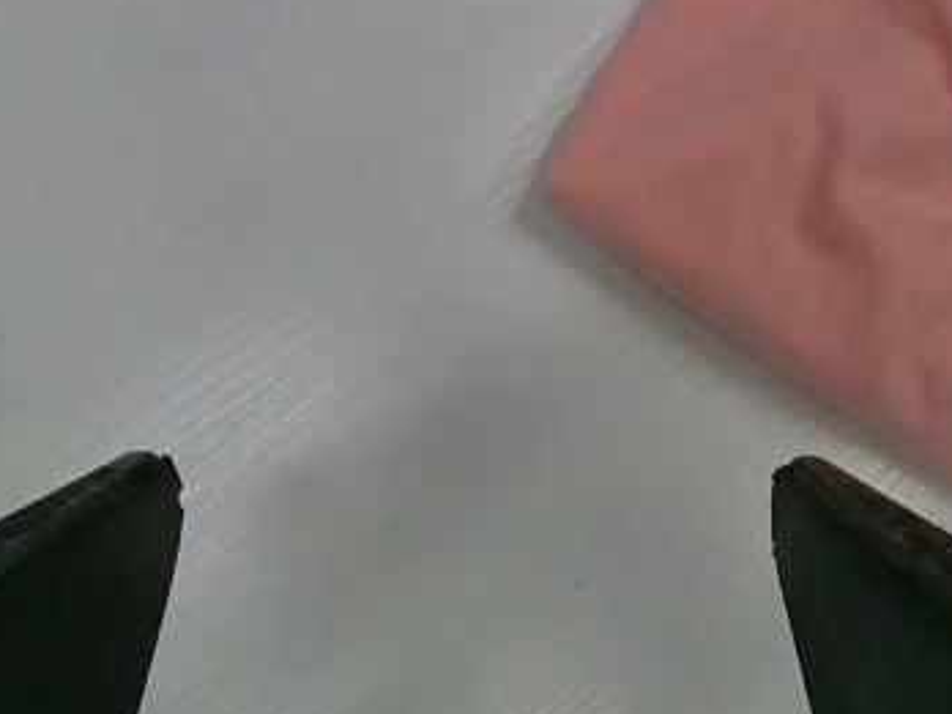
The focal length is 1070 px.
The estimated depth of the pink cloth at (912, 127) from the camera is 300mm.
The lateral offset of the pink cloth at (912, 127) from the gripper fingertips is 118mm right.
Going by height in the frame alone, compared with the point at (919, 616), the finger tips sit higher.
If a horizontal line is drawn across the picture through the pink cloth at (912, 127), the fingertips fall below it.
